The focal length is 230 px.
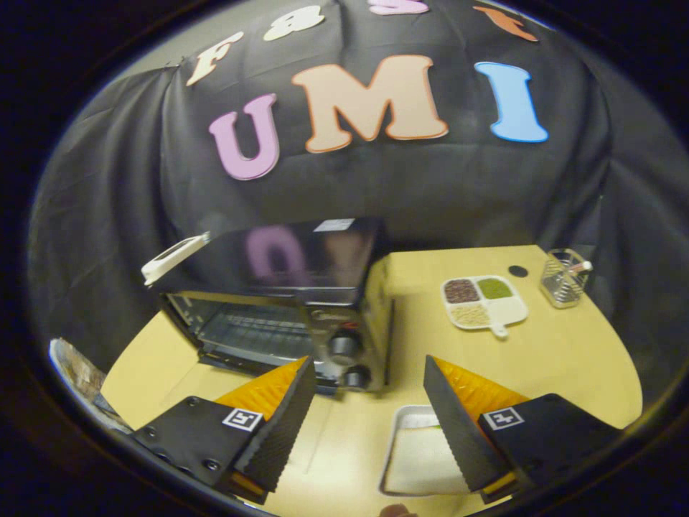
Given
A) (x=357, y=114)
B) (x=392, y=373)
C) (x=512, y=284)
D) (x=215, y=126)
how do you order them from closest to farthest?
(x=392, y=373), (x=512, y=284), (x=357, y=114), (x=215, y=126)

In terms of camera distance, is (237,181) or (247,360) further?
(237,181)

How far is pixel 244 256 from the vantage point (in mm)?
299

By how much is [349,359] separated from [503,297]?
353mm

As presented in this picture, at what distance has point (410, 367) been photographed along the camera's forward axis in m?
0.30

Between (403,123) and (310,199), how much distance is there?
1.183 feet

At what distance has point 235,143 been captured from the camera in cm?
62.0

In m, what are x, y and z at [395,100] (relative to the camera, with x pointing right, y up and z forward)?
(0.105, 0.450, 0.447)

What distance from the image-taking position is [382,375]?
229 mm

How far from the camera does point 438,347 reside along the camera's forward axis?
320mm

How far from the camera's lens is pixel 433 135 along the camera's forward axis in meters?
0.48

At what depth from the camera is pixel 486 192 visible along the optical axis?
1.696 feet

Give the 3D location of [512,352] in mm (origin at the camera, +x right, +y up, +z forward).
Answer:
(251, -166, 264)

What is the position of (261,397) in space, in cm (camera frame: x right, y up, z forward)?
(-4.2, -7.3, 8.7)

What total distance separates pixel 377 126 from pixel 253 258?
47.8 cm

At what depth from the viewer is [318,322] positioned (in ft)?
0.63

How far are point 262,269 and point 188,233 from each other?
875 mm

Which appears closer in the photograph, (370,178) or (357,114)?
(357,114)

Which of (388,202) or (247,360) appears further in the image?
(388,202)

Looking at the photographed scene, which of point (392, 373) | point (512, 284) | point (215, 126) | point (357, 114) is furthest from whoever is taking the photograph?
point (215, 126)

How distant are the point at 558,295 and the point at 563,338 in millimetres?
111

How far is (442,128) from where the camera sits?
46.3 cm

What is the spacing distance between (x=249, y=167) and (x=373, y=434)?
2.651 feet
